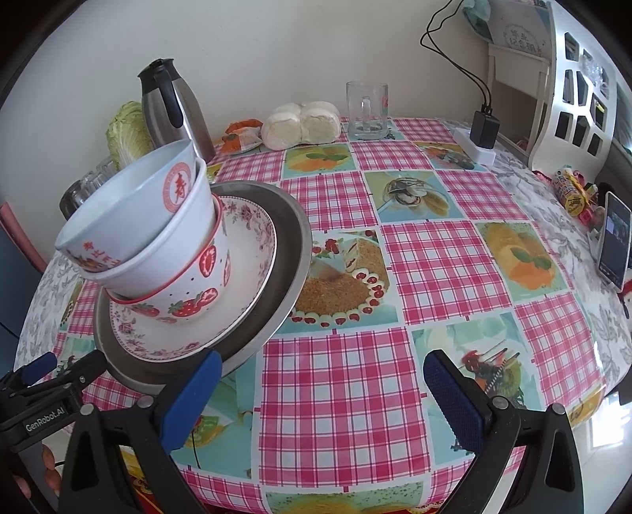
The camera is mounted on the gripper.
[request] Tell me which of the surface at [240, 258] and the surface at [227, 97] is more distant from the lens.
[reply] surface at [227, 97]
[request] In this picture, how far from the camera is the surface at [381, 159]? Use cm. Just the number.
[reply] 35.5
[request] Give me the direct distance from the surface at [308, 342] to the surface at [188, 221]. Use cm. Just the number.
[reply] 13.2
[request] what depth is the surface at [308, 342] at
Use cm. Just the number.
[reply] 19.8
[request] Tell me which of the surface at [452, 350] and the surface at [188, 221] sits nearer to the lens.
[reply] surface at [188, 221]
